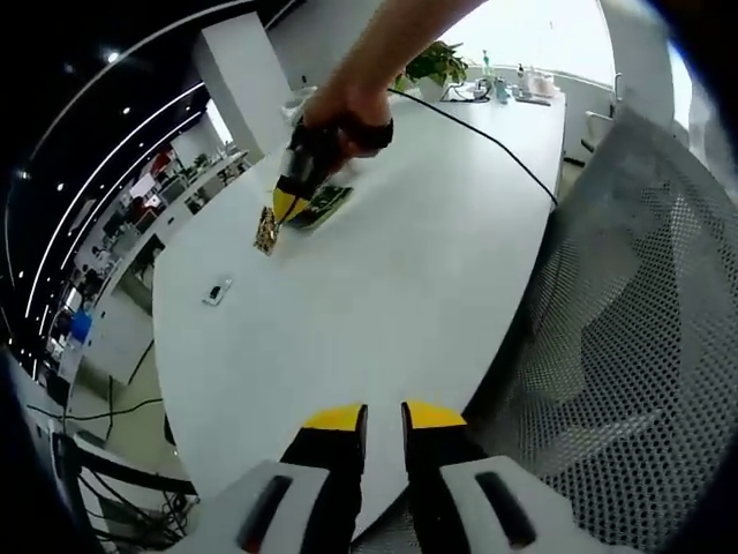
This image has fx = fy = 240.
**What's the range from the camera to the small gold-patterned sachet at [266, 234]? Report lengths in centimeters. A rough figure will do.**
29 cm

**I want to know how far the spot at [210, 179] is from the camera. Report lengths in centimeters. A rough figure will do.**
175 cm

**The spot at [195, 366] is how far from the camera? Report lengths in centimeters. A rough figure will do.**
25 cm

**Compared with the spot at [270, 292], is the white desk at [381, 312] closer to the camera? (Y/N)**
Y

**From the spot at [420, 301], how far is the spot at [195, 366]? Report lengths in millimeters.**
306 mm

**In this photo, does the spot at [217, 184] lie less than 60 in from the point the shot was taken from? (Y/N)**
N

